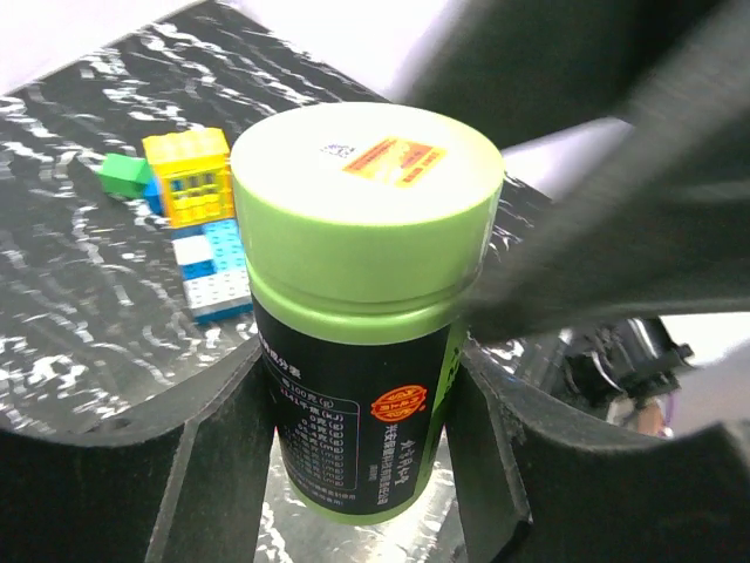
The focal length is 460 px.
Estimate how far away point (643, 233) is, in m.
0.069
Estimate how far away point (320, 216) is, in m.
0.066
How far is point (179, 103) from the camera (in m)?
0.622
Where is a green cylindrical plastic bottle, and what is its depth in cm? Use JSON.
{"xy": [366, 202], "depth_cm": 6.9}
